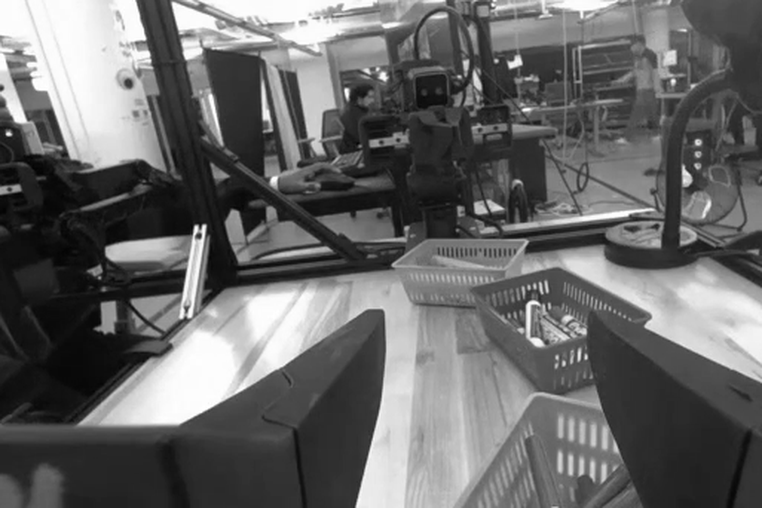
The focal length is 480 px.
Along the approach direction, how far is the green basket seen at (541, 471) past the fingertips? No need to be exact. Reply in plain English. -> 11 centimetres ahead.
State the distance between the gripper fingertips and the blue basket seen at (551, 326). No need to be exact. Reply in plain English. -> The blue basket seen at (551, 326) is 37 centimetres away.
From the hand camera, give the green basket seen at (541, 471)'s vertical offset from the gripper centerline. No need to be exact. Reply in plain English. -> The green basket seen at (541, 471) is 15 centimetres down.
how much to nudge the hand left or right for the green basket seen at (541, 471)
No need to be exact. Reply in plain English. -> Should be 4 centimetres right.
